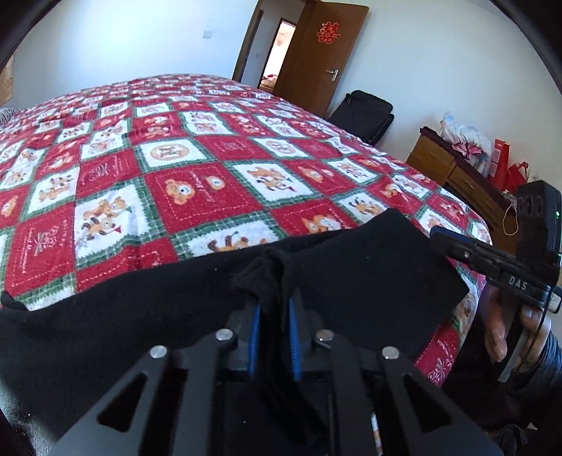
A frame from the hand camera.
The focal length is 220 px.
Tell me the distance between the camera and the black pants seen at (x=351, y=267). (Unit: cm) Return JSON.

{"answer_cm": 15.4}

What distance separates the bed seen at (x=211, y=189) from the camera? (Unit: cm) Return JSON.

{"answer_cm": 20.7}

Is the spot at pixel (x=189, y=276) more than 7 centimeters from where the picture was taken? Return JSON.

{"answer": true}

